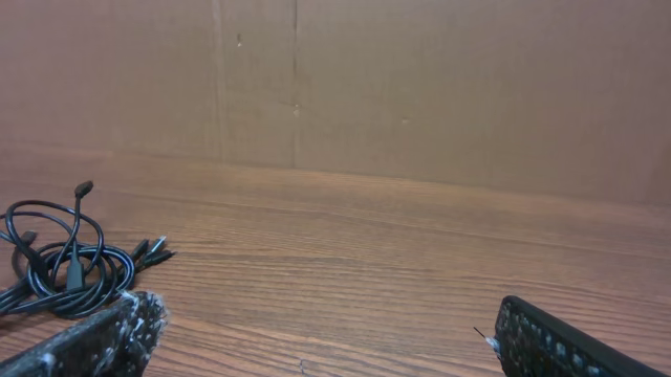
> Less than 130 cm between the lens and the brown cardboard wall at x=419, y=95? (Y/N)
Y
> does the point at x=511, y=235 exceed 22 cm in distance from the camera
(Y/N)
Y
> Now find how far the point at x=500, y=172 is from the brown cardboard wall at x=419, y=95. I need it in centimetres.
19.8
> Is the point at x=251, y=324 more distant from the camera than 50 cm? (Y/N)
N
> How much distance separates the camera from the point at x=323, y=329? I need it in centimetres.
31.4
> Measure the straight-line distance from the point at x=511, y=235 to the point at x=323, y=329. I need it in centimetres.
30.8
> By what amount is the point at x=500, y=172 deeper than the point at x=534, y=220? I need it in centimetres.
8.7
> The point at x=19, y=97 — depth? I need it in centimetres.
68.9
